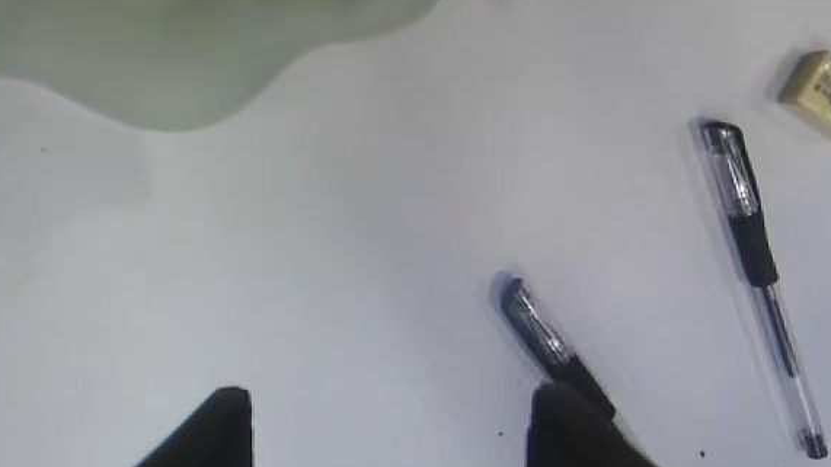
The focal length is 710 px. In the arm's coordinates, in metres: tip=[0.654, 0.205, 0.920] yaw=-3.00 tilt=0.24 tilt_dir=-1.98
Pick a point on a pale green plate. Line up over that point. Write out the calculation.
Pale green plate: at (131, 41)
Going straight down, the gripper lands at: (338, 273)
Offset right in the image: about -0.068 m
Offset up in the image: about 0.078 m
Image right, in the arm's axes = (cos(yaw), sin(yaw)) = (cos(-3.00), sin(-3.00)) = (-0.990, -0.141)
Image up, in the arm's axes = (-sin(yaw), cos(yaw)) = (0.141, -0.990)
Move = offset right * image right + offset up * image up = -0.068 * (-0.990, -0.141) + 0.078 * (0.141, -0.990) = (0.078, -0.068) m
Goal = tip + move = (0.654, 0.205) + (0.078, -0.068) = (0.732, 0.137) m
Length of the move = sqrt(0.078^2 + (-0.068)^2) = 0.103 m
Lined up before the move (within 0.02 m)? 0.103 >= 0.02, so no
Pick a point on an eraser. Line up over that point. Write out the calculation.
Eraser: at (818, 86)
Going straight down, the gripper lands at: (338, 273)
Offset right in the image: about 0.175 m
Offset up in the image: about 0.069 m
Image right, in the arm's axes = (cos(yaw), sin(yaw)) = (cos(-3.00), sin(-3.00)) = (-0.990, -0.141)
Image up, in the arm's axes = (-sin(yaw), cos(yaw)) = (0.141, -0.990)
Move = offset right * image right + offset up * image up = 0.175 * (-0.990, -0.141) + 0.069 * (0.141, -0.990) = (-0.164, -0.093) m
Goal = tip + move = (0.654, 0.205) + (-0.164, -0.093) = (0.490, 0.112) m
Length of the move = sqrt((-0.164)^2 + (-0.093)^2) = 0.189 m
Lined up before the move (within 0.02 m)? 0.189 >= 0.02, so no
